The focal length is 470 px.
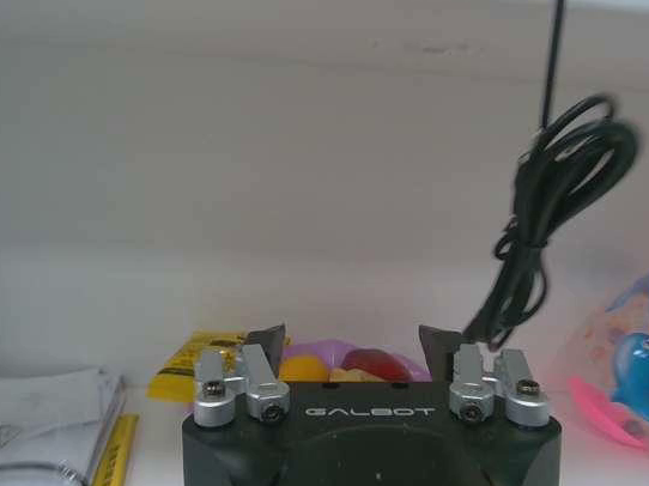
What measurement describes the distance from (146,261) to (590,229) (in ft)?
1.534

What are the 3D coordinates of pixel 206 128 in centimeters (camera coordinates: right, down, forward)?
(-11.4, -11.1, 45.2)

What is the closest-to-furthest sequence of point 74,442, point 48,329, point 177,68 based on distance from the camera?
point 74,442
point 177,68
point 48,329

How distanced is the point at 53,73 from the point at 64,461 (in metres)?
0.337

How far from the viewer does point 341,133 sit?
1.513 feet

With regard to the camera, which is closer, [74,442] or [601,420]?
[74,442]

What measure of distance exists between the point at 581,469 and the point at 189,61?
1.694 feet

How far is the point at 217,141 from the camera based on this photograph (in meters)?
0.456

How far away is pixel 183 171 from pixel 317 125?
139 mm

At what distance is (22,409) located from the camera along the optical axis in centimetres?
42.0

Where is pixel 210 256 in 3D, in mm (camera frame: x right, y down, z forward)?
(-117, 14, 482)

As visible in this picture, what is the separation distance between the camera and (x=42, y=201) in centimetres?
45.9

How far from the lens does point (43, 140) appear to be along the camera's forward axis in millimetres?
446

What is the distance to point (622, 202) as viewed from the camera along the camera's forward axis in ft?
1.611

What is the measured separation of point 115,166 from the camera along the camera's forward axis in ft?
1.495

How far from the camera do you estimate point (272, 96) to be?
450 mm

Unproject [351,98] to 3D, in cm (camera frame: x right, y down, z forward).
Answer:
(2.6, -14.2, 45.5)

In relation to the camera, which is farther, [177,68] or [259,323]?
[259,323]

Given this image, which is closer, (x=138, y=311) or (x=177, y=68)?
(x=177, y=68)

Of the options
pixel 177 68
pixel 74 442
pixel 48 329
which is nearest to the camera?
pixel 74 442

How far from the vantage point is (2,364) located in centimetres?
48.6

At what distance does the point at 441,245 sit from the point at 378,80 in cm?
18.0

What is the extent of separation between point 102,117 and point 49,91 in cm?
5.2
